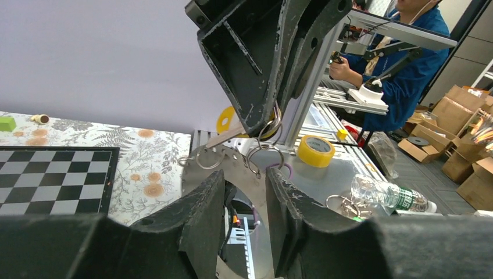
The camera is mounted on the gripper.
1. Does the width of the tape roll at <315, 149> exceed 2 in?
yep
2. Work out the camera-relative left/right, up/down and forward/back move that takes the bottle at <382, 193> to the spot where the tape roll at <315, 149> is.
5.6 in to the left; 4.3 in up; 4.9 in forward
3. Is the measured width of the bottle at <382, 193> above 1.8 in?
yep
